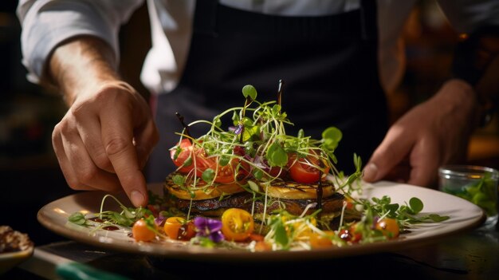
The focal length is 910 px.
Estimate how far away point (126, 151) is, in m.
0.69
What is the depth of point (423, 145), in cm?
87.3
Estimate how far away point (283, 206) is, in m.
0.69
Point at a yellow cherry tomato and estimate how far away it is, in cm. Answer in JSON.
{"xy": [237, 224], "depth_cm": 64.2}
